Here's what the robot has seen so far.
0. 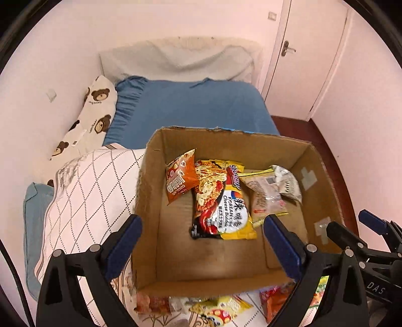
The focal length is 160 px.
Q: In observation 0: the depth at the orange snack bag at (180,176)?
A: 0.247 m
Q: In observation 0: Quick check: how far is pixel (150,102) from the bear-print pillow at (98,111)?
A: 0.413 m
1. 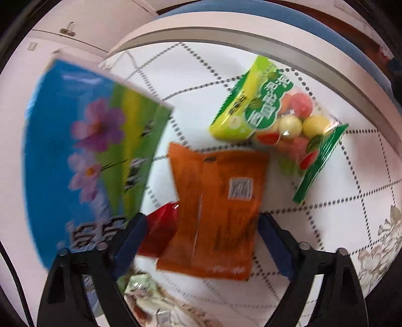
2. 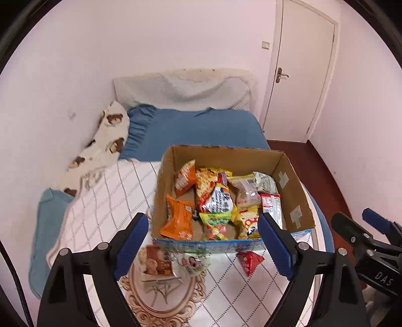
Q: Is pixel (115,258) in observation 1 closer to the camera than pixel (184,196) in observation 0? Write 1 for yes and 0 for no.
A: 1
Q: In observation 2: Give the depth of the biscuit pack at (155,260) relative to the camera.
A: 0.277 m
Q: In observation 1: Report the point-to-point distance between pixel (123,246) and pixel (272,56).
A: 0.190 m
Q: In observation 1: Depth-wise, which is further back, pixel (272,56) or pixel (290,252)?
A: pixel (272,56)
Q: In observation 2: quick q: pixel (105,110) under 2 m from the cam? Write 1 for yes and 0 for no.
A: 1
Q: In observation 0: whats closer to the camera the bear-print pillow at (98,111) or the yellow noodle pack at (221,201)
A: the yellow noodle pack
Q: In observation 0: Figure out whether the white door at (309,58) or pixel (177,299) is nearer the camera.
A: pixel (177,299)
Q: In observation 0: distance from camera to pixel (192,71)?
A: 1.203 m
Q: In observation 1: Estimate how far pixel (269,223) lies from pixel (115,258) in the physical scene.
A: 0.096 m
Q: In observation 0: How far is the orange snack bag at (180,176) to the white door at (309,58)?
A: 1.771 m
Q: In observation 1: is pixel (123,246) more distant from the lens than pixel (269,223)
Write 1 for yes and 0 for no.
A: 0
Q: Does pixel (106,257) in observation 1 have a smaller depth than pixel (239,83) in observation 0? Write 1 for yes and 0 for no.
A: 1
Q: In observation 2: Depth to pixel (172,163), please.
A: 0.415 m
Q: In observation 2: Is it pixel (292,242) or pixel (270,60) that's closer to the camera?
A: pixel (292,242)
